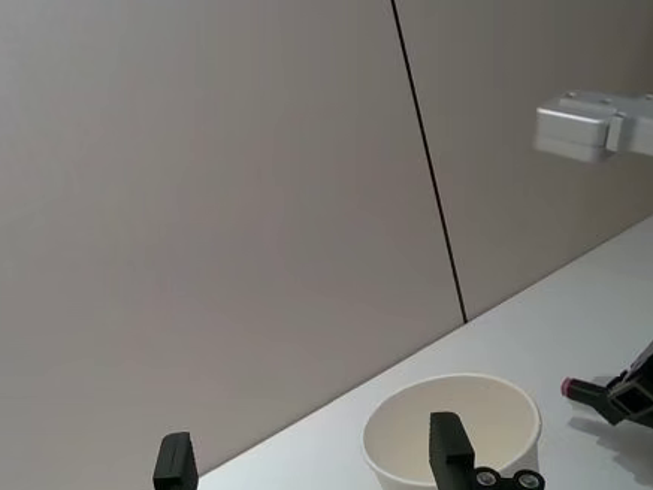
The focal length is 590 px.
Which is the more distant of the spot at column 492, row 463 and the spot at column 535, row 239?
The spot at column 535, row 239 is the farther one.
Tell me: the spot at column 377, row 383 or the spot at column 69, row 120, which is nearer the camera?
The spot at column 69, row 120 is closer to the camera.
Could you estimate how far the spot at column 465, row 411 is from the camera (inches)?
That's 13.0 inches.
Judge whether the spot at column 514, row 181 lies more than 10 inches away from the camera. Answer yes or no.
yes
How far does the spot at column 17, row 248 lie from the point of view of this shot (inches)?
Roughly 15.7 inches from the viewpoint.
